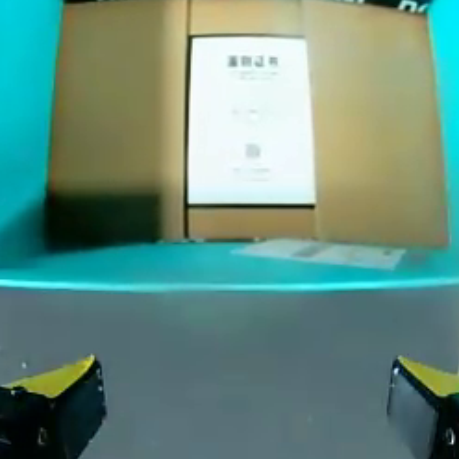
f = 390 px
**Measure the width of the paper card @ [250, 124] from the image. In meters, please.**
Looks like 0.114 meters.

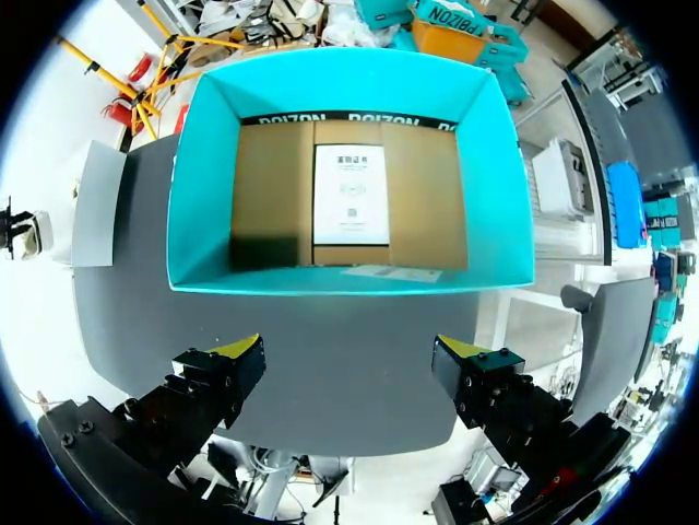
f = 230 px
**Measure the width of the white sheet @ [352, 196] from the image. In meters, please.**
Looks like 0.114 meters.

